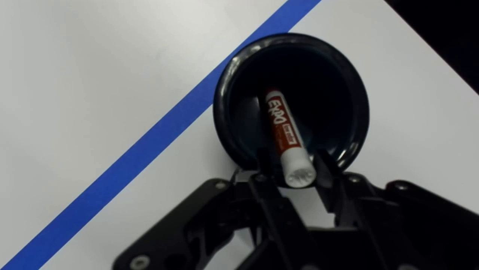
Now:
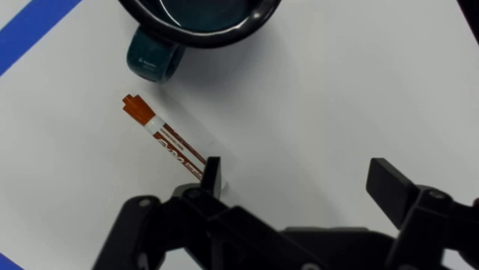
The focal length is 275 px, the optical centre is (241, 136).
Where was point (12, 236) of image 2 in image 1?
out of view
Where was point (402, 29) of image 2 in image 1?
[451, 137]
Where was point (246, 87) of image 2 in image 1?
[316, 205]
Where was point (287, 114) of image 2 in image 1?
hidden
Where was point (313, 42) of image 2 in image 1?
[372, 157]
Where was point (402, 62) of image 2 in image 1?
[460, 166]
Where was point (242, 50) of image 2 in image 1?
hidden
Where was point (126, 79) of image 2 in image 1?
hidden
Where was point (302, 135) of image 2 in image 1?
hidden
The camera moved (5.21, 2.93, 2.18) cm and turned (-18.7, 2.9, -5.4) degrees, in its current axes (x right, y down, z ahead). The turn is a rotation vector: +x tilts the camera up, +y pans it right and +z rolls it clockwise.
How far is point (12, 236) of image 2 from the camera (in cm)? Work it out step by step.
Match in image 1: out of view, so can't triangulate
Depth ≈ 27.7 cm
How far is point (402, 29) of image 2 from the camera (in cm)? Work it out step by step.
Match in image 1: (451, 137)
Lens distortion: small
Corrected for the turn = (451, 137) rotated by (18.7, -2.9, 5.4) degrees = (441, 66)
Disparity in x = 441 − 402 = 39 px
Pixels from centre = 441 − 241 = 200 px
Depth = (focal length × move right − pixels from centre × move ahead) ÷ disparity = (275 × 5.21 − 200 × 2.18) ÷ 39 = (1432.75 − 436) ÷ 39 = 996.75 ÷ 39 = 25.6 cm
